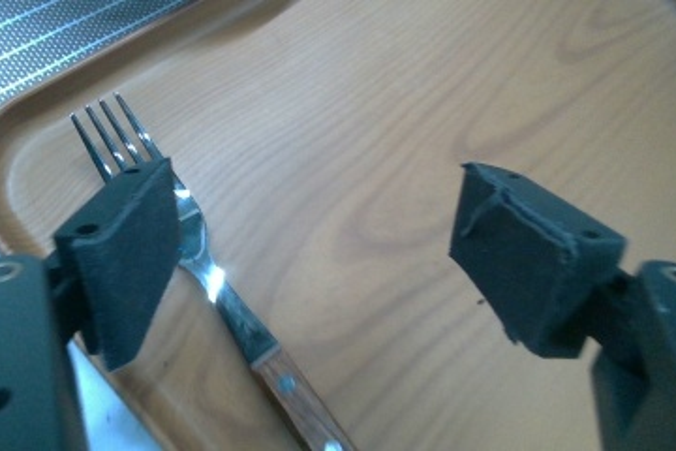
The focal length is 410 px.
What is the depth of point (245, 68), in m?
0.174
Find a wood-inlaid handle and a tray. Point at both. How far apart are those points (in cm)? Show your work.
Wood-inlaid handle: at (318, 431), depth ≈ 13.8 cm
Tray: at (318, 106), depth ≈ 17.8 cm
Offset across the image ≈ 12.2 cm
Depth offset = 17.8 - 13.8 = 4.0 cm
Distance = sqrt(offset across the image^2 + depth offset^2) = sqrt(12.2^2 + 4.0^2) = 12.8 cm
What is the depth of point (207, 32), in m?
0.175
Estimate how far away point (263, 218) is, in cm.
15.9
